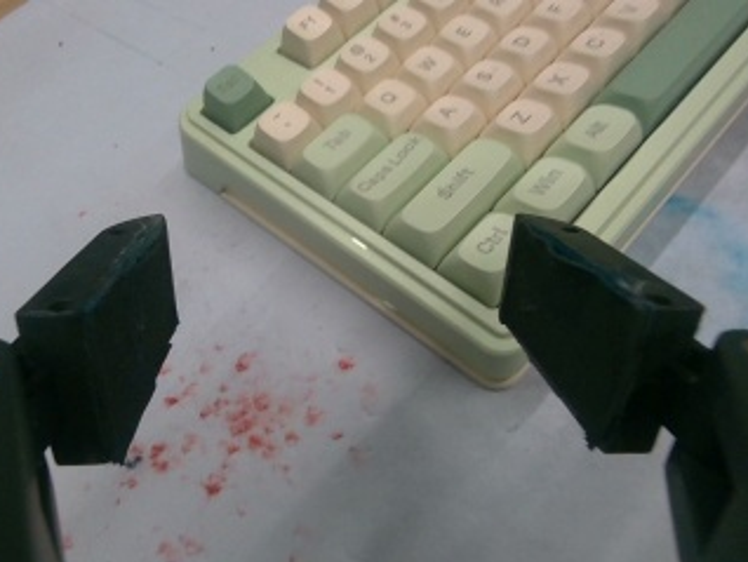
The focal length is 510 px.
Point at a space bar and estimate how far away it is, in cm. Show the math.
Pixel: (648, 88)
Endpoints: (662, 31), (705, 72)
Span in pixels = sqrt((705 - 662)^2 + (72 - 31)^2) = 59 px
Real span: about 1.7 cm
Depth = focal length * real span / span in pixels = 510 * 1.7 / 59 = 14.7 cm
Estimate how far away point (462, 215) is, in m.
0.135
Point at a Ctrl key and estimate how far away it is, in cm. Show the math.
Pixel: (234, 97)
Endpoints: (212, 119), (253, 77)
Span in pixels = sqrt((253 - 212)^2 + (119 - 77)^2) = 59 px
Real span: about 2.0 cm
Depth = focal length * real span / span in pixels = 510 * 2.0 / 59 = 17.3 cm
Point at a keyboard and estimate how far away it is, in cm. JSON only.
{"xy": [417, 118], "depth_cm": 16.0}
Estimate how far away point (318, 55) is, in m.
0.180
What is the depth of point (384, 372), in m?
0.147
